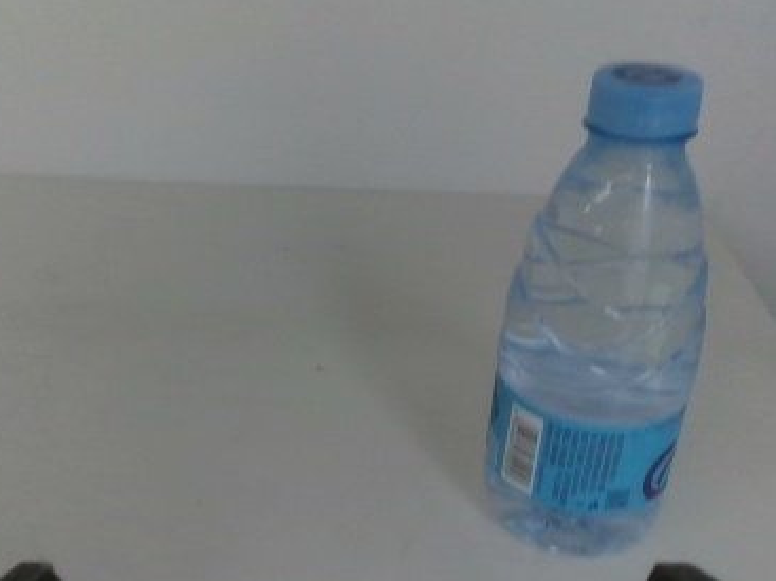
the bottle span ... 16.6cm
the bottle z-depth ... 29.6cm
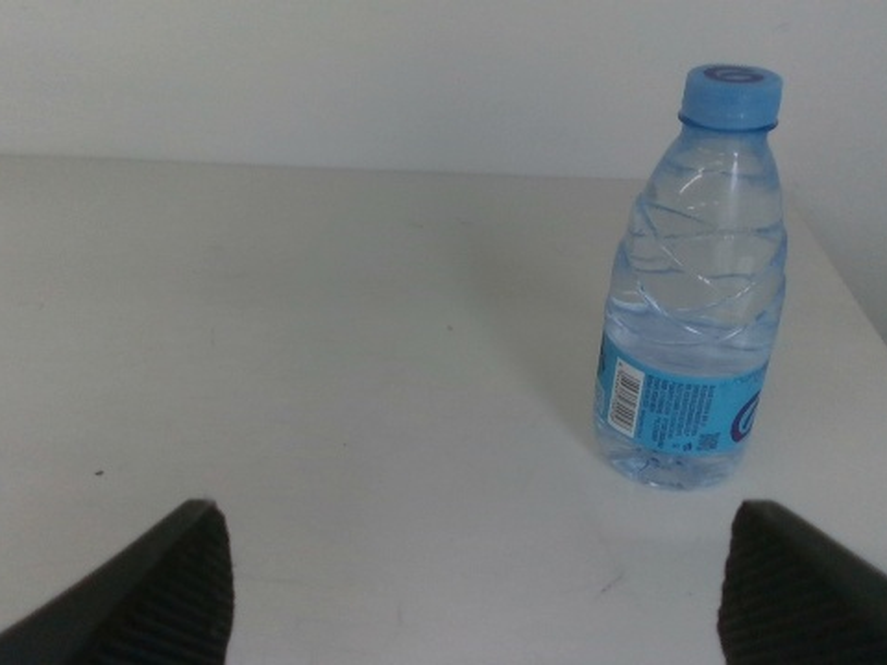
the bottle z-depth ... 30.0cm
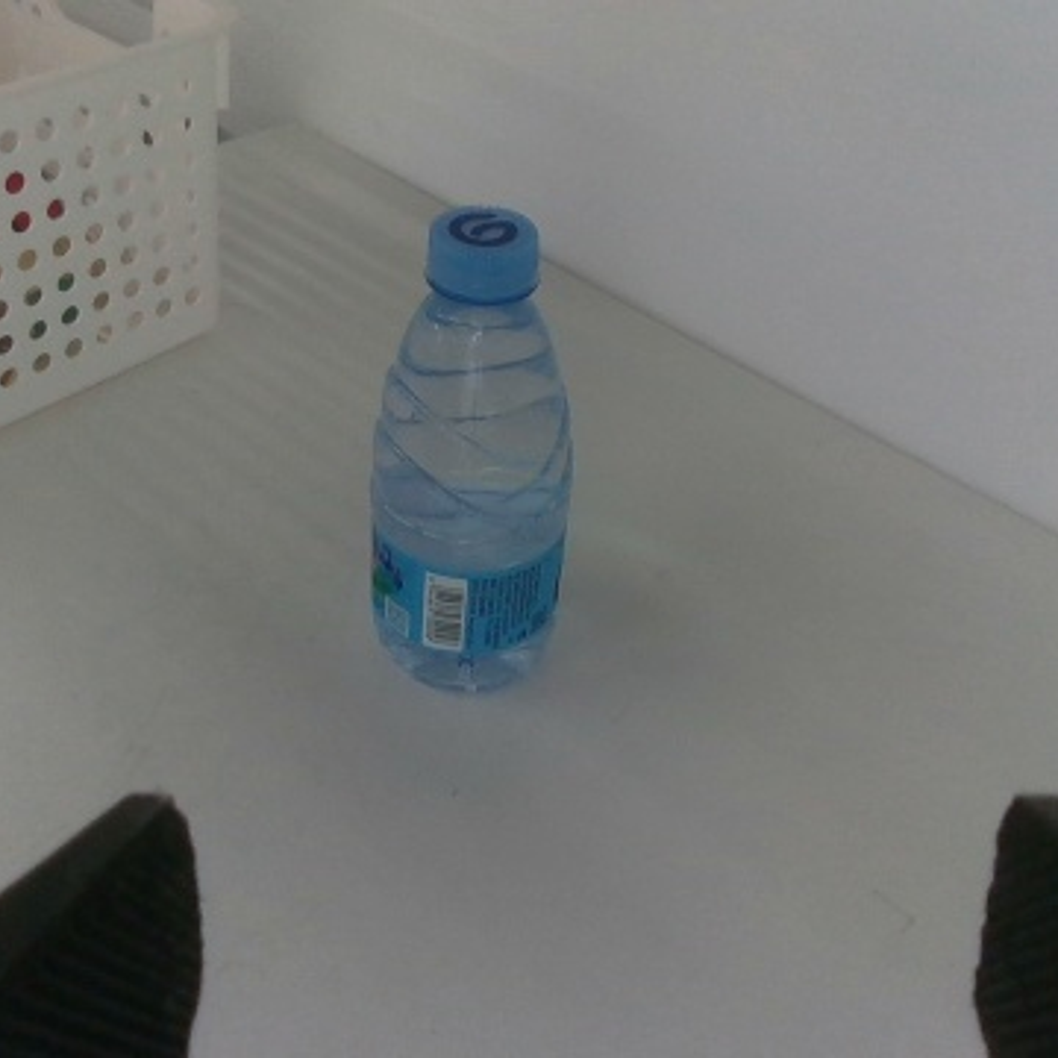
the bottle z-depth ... 39.9cm
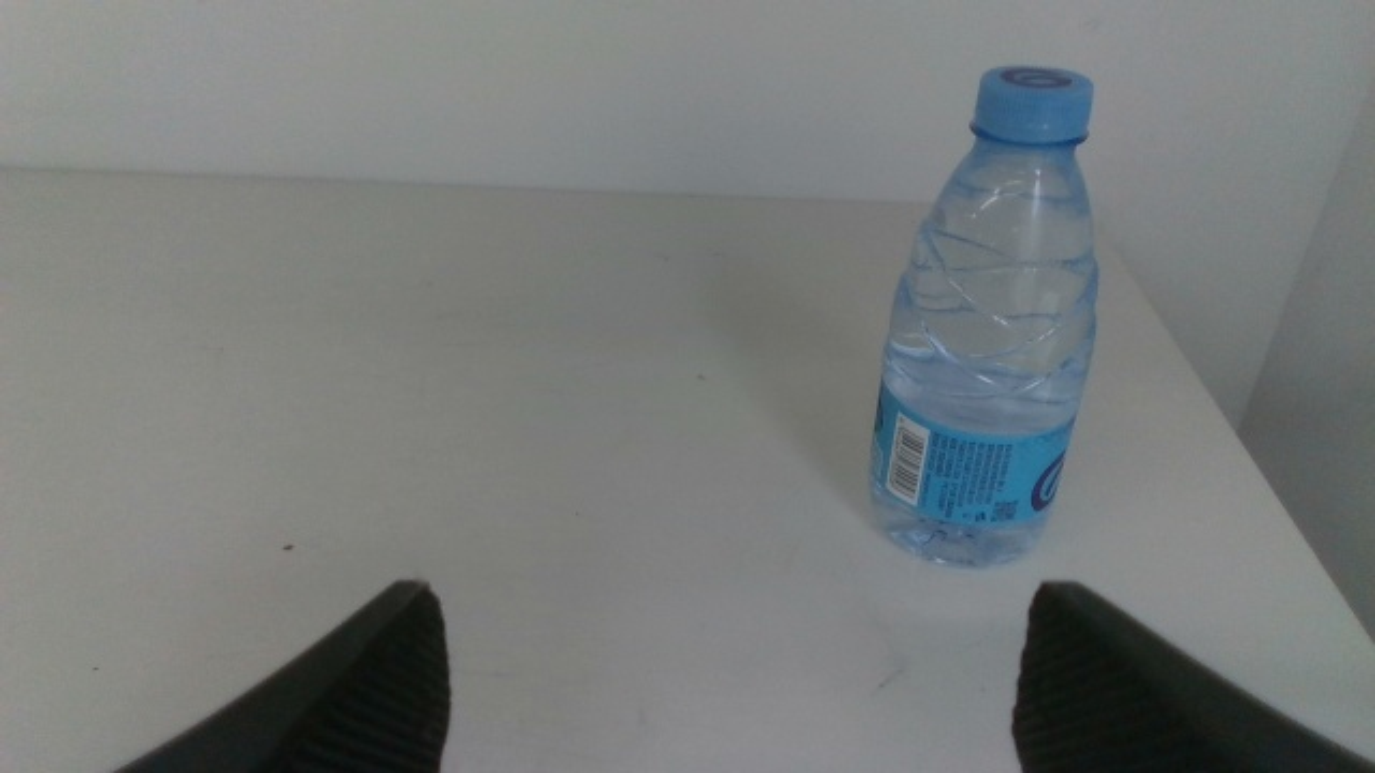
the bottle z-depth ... 29.5cm
